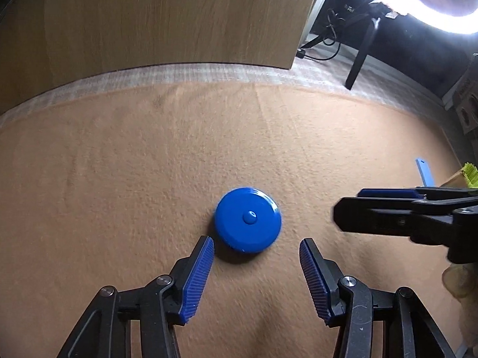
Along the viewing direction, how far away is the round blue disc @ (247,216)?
14.5 cm
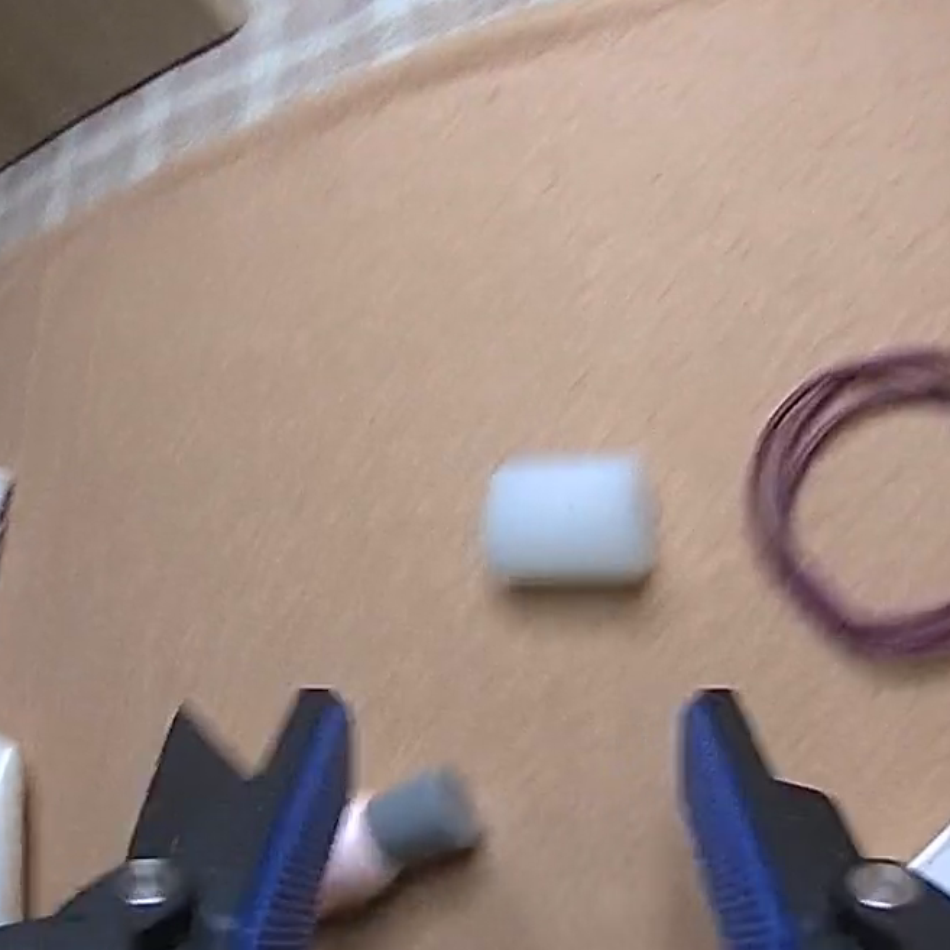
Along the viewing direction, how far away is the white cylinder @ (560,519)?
15.8 cm
